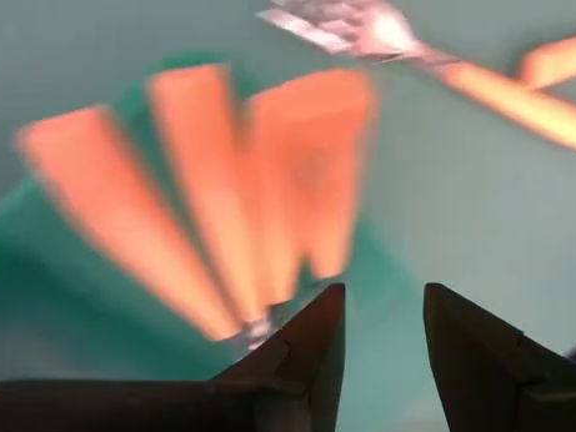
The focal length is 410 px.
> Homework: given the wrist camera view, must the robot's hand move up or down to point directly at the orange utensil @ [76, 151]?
up
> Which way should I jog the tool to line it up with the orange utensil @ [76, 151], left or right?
left
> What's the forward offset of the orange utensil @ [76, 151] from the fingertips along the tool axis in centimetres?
about 4.8 cm
